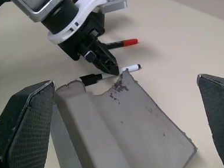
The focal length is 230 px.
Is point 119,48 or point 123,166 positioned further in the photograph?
point 119,48

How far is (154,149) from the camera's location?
0.243 meters

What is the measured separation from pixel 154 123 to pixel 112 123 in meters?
0.049

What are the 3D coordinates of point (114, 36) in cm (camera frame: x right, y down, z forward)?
(0.5, -9.9, 47.8)

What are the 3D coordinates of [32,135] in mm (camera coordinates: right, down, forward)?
(-25, 16, 73)

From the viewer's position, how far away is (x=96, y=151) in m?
0.237

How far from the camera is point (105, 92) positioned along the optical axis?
0.316 m

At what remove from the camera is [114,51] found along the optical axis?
42.4cm

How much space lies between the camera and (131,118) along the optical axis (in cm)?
27.4

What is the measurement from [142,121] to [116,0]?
158mm

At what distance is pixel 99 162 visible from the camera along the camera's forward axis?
227mm

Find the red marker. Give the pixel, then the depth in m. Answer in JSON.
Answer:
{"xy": [121, 42], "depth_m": 0.434}

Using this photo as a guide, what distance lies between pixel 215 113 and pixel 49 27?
0.240 metres

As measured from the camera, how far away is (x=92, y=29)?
307 mm

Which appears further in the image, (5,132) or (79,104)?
(79,104)

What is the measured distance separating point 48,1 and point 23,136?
22.5 cm

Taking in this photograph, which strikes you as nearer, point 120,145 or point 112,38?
point 120,145

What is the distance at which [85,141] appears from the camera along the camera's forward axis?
0.804 feet
